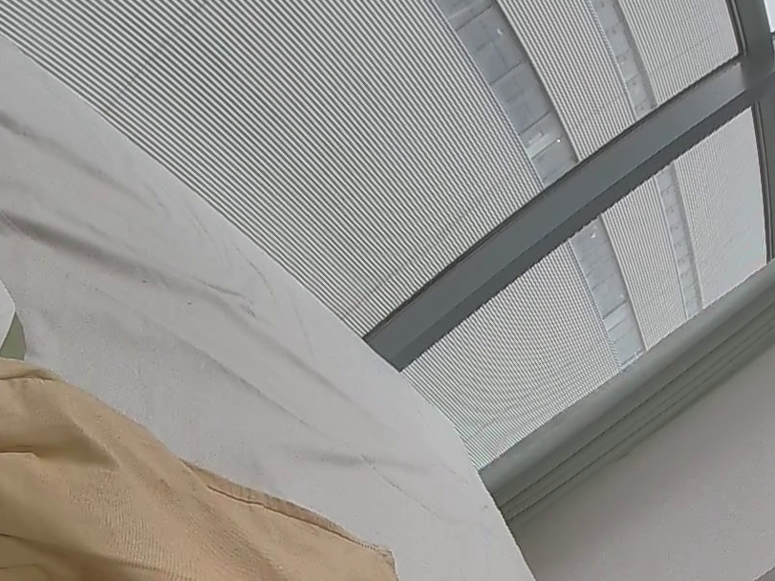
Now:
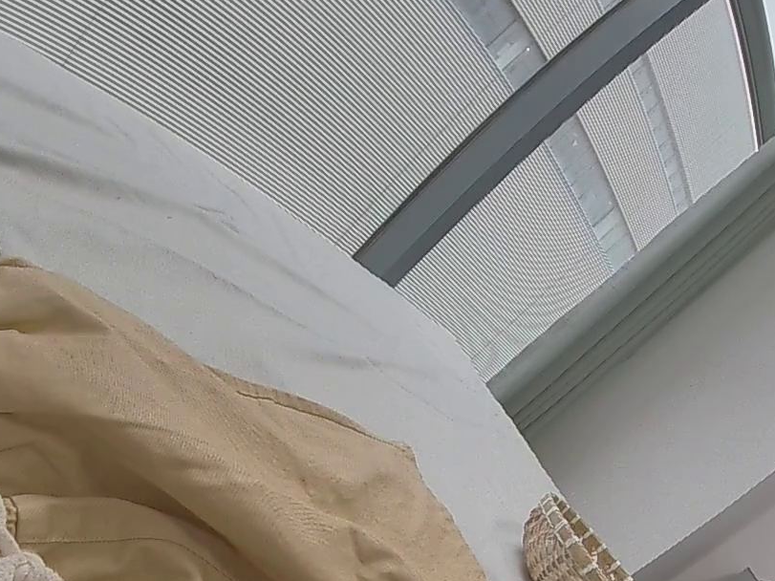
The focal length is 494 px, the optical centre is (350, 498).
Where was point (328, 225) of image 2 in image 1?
[343, 303]
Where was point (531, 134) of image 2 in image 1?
[549, 238]
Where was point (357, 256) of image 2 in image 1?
[368, 337]
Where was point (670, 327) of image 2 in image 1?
[665, 431]
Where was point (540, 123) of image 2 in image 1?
[565, 222]
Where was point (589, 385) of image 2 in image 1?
[581, 481]
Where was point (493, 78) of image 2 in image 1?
[522, 168]
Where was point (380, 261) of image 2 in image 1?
[391, 343]
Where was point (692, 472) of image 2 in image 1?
[674, 575]
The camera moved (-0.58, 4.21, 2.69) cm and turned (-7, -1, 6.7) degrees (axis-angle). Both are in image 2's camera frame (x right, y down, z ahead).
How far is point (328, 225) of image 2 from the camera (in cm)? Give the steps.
In image 1: (343, 303)
Lens distortion: too large to triangulate
Depth by eye: about 127.9 cm
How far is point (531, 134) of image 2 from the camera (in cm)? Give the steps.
In image 1: (549, 238)
Lens distortion: too large to triangulate
Depth by eye: about 111.1 cm
